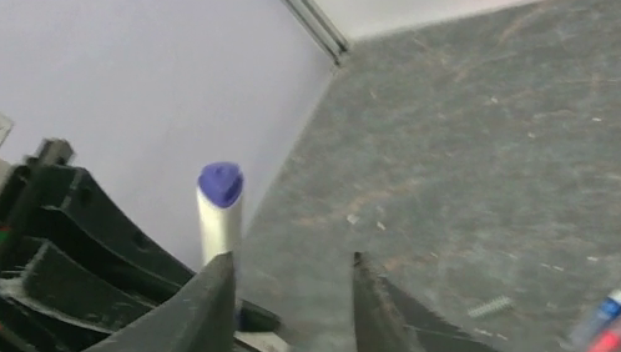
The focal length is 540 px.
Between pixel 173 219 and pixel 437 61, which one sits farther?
pixel 173 219

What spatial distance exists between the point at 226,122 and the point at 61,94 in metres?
0.241

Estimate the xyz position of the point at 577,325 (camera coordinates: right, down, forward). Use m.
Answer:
(0.198, 0.111, 0.396)

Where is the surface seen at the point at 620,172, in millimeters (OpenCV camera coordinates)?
(257, -2, 451)

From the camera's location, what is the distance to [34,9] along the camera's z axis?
0.648 m

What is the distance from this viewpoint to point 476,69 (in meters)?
0.653

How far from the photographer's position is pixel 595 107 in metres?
0.507

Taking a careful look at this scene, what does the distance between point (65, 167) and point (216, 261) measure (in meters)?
0.109

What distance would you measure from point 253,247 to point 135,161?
201 mm

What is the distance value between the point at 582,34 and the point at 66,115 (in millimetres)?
605

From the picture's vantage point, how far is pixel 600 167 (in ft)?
1.526

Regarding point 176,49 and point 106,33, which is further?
point 176,49

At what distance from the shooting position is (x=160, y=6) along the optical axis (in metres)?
0.753

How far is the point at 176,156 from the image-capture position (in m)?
0.775

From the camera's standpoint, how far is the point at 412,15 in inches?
31.93

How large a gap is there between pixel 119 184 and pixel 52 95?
0.139 m

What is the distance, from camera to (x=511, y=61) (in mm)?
620

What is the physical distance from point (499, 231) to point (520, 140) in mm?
106

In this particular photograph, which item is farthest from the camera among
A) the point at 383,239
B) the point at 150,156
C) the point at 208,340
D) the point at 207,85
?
the point at 207,85

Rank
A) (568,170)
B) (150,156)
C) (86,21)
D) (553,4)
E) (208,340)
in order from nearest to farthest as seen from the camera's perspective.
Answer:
1. (208,340)
2. (568,170)
3. (553,4)
4. (86,21)
5. (150,156)

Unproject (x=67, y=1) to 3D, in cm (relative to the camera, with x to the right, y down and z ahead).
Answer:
(-30.2, -21.6, 67.3)

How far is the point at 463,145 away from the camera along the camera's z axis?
1.932 ft
